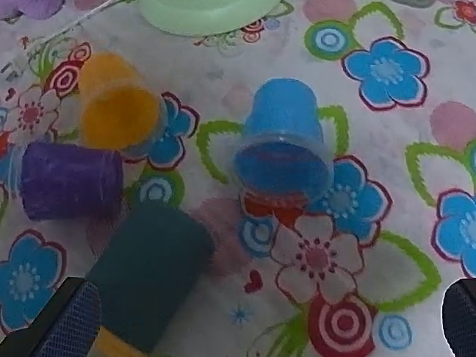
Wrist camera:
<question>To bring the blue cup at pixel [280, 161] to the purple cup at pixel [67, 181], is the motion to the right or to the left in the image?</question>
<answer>left</answer>
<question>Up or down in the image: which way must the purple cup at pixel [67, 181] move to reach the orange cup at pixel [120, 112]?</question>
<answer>up</answer>
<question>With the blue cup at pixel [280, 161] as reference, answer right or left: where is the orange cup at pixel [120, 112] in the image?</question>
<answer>left</answer>
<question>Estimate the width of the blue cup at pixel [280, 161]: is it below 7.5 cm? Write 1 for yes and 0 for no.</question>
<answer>1</answer>
